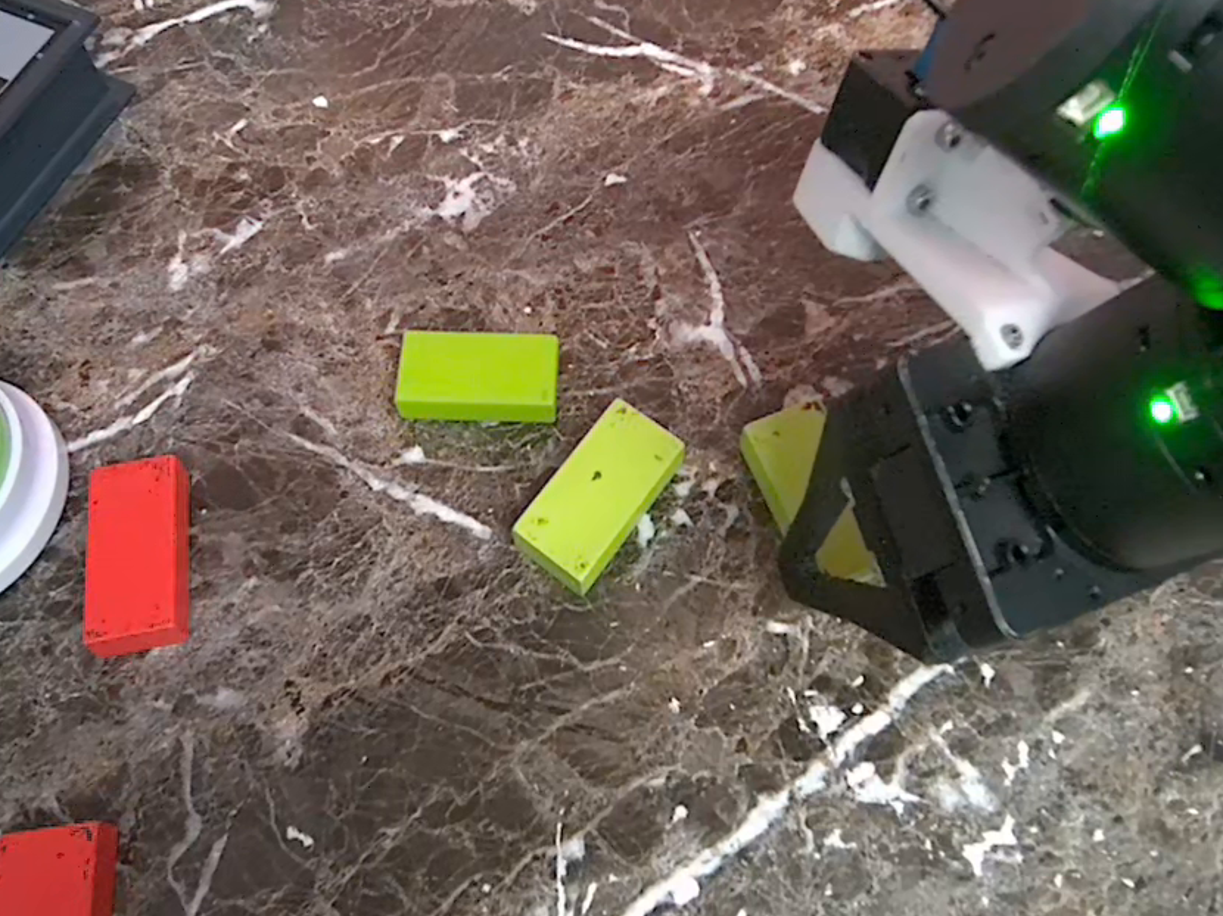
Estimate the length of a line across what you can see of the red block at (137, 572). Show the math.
True size ~ 6.3 cm
Opposite edges: (137, 460), (137, 653)
Size in pixels = 653 - 460 = 193 px
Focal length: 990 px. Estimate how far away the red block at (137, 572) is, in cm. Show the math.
Depth = focal length * true size / size in pixels = 990 * 6.3 / 193 = 32.3 cm
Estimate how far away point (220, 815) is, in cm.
30.8
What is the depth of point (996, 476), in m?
0.23
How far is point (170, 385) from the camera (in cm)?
37.6
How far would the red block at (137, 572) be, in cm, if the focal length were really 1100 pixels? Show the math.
Depth = focal length * true size / size in pixels = 1100 * 6.3 / 193 = 35.9 cm
